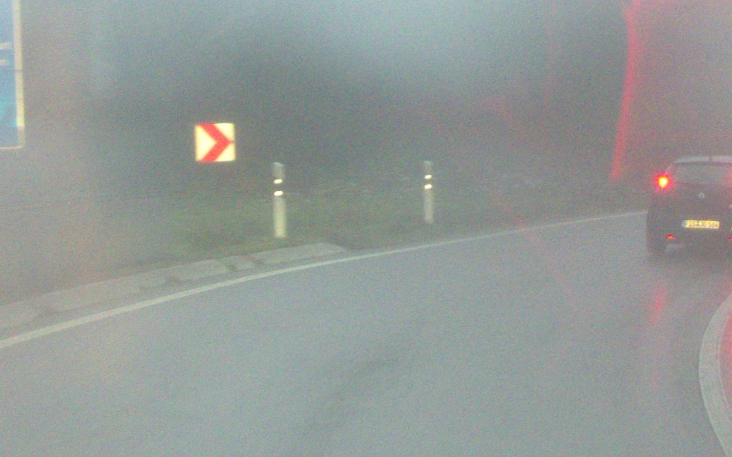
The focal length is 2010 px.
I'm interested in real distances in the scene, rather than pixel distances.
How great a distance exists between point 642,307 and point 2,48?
18320 mm

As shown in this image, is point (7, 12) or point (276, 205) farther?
point (7, 12)

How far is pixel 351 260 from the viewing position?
83.8 ft

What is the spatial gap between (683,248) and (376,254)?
422cm

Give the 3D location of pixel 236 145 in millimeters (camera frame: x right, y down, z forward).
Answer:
(-1684, -1077, 26144)

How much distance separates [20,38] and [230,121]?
1624 cm

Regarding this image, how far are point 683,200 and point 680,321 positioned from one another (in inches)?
63.7

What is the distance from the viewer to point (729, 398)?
1342 centimetres

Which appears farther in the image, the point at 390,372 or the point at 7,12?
the point at 7,12

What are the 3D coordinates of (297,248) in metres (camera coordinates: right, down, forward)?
(-0.89, 0.26, 26.21)

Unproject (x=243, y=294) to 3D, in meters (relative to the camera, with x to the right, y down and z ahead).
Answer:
(-1.59, 0.85, 26.14)

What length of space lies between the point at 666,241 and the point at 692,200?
648mm

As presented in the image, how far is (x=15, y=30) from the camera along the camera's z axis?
135 feet

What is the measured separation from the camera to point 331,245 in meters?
26.4

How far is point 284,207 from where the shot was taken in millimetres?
26254

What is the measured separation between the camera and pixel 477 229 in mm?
32546

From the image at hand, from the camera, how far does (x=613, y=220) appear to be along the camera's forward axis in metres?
27.4

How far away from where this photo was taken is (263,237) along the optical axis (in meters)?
26.1

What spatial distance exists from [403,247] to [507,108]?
24944 millimetres

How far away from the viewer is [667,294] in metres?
27.3
